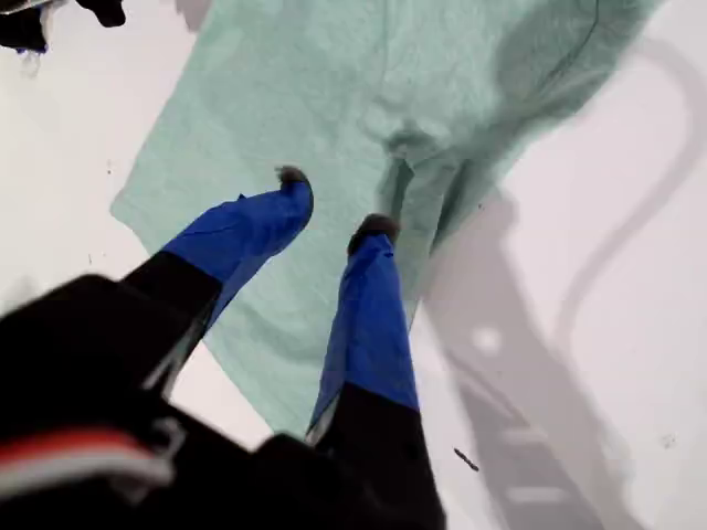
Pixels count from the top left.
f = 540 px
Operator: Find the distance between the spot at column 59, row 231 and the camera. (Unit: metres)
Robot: 0.471 metres
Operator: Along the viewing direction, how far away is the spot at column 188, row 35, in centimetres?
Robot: 37.0 centimetres
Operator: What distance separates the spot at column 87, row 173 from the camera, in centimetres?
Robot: 44.2 centimetres
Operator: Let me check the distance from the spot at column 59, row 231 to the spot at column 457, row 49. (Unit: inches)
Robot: 14.7 inches
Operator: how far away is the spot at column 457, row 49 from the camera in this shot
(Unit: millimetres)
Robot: 267 millimetres
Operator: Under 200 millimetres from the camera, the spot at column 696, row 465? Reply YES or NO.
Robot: NO
